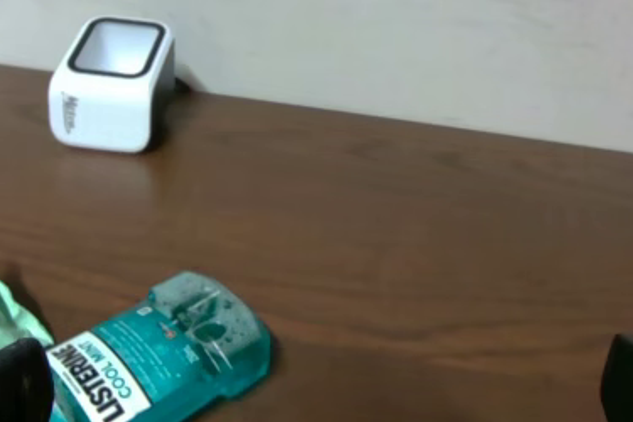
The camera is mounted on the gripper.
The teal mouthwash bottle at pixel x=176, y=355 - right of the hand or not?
no

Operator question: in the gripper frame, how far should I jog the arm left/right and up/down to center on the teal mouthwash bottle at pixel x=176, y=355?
left 6.9 cm and down 11.0 cm

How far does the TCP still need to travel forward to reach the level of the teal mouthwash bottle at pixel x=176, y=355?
roughly 13.4 cm

